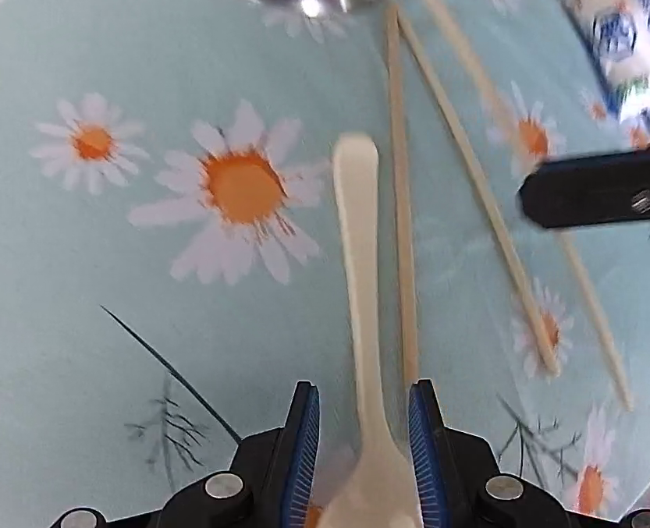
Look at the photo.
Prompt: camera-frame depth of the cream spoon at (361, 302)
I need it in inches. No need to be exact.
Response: About 6 in.

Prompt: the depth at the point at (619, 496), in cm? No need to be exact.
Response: The point at (619, 496) sits about 17 cm away.

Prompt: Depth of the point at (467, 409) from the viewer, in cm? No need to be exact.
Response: 16 cm, roughly.

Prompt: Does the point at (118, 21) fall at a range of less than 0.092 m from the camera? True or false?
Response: False

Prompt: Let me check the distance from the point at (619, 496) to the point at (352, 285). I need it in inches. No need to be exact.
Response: My estimate is 6 in.

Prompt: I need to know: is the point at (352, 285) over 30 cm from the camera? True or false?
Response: False

